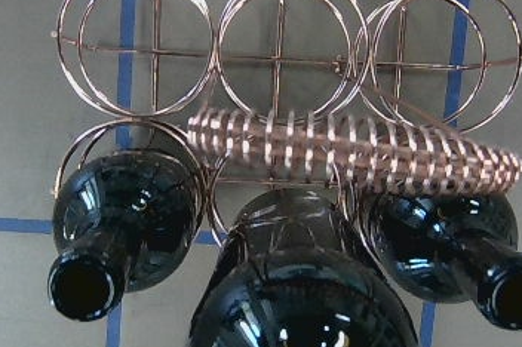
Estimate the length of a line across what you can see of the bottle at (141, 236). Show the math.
Real size ≈ 6.8 cm
Opposite edges: (54, 230), (192, 240)
Size in pixels = √((192 - 54)² + (240 - 230)²) = 138 px
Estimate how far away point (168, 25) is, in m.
0.485
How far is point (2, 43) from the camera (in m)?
0.484
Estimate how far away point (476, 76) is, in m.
0.498
